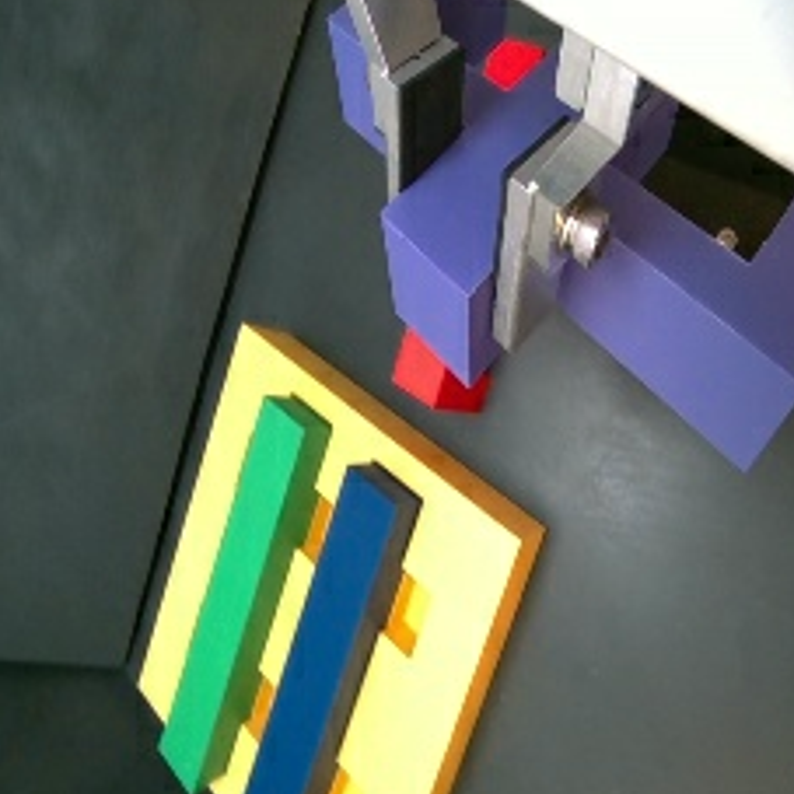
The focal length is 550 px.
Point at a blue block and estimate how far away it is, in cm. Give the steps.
Pixel: (358, 575)
Opposite edges: (298, 637), (365, 658)
Size in the image = √((365 − 298)² + (658 − 637)²) = 70 px
Physical size ≈ 4.0 cm
Depth = focal length × physical size ÷ size in the image = 550 × 4.0 ÷ 70 = 31.4 cm
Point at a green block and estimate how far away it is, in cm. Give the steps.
Pixel: (274, 501)
Opposite edges: (210, 586), (274, 605)
Size in the image = √((274 − 210)² + (605 − 586)²) = 67 px
Physical size ≈ 4.3 cm
Depth = focal length × physical size ÷ size in the image = 550 × 4.3 ÷ 67 = 35.3 cm
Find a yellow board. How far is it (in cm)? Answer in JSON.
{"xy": [470, 554], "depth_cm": 30.6}
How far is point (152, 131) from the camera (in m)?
0.426
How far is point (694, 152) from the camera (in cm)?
30.3
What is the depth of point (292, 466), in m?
0.332
